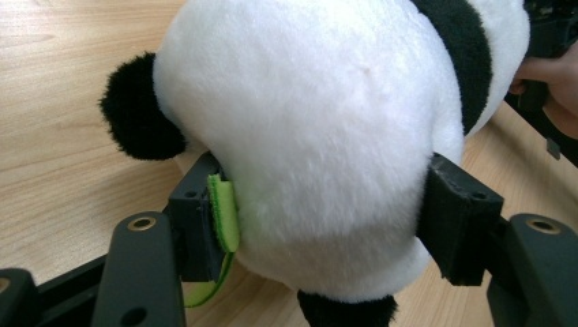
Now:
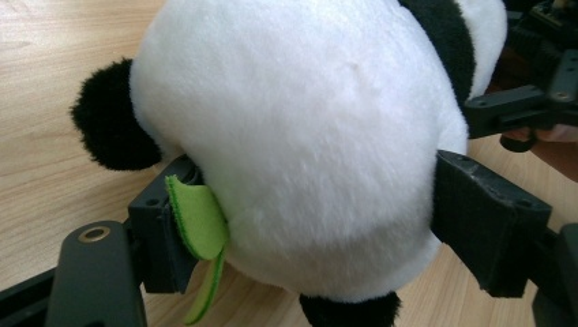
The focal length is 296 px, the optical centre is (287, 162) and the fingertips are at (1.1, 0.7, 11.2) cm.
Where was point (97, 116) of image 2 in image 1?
[125, 108]
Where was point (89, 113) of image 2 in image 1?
[117, 105]
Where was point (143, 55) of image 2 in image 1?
[166, 51]
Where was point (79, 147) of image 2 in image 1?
[106, 138]
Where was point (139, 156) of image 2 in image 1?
[164, 146]
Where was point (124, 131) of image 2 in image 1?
[150, 123]
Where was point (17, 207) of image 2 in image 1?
[48, 193]
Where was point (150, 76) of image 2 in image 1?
[173, 73]
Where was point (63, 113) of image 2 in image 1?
[87, 105]
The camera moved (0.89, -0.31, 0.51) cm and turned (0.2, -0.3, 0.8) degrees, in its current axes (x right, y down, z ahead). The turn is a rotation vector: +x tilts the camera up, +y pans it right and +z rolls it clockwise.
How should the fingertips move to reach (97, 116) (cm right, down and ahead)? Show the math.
Same point in image 1: (125, 108)
Lens distortion: small
With the camera's turn undone = (125, 108) rotated by (-0.2, 0.3, -0.8) degrees = (126, 111)
Parallax in x = 126 - 97 = 29 px
Pixels from centre = 126 - 287 = -161 px
Depth = (focal length · move right - pixels from centre · move ahead) / parallax = (296 · 0.89 - (-161) · 0.51) / 29 = (263.44 - (-82.11)) / 29 = 345.55 / 29 = 11.9 cm
Right of the camera = (x - centre x) · depth / focal length = (97 - 287) · 11.9 / 296 = -7.6 cm
Down from the camera = (y - centre y) · depth / focal length = (116 - 162) · 11.9 / 296 = -1.8 cm
From the fingertips = (right, down, depth) - fingertips = (-7.6, -1.8, 11.9) - (1.1, 0.7, 11.2) = (-8.7, -2.5, 0.7) cm
Between the fingers? no
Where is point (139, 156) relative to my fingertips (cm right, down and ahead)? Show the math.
Same point in image 1: (164, 146)
Lens distortion: small
With the camera's turn undone = (164, 146) rotated by (-0.2, 0.3, -0.8) degrees = (166, 149)
Parallax in x = 166 - 139 = 27 px
Pixels from centre = 166 - 287 = -121 px
Depth = (focal length · move right - pixels from centre · move ahead) / parallax = (296 · 0.89 - (-121) · 0.51) / 27 = (263.44 - (-61.71)) / 27 = 325.15 / 27 = 12.0 cm
Right of the camera = (x - centre x) · depth / focal length = (139 - 287) · 12.0 / 296 = -6.0 cm
Down from the camera = (y - centre y) · depth / focal length = (156 - 162) · 12.0 / 296 = -0.2 cm
From the fingertips = (right, down, depth) - fingertips = (-6.0, -0.2, 12.0) - (1.1, 0.7, 11.2) = (-7.1, -0.9, 0.8) cm
Between the fingers? no
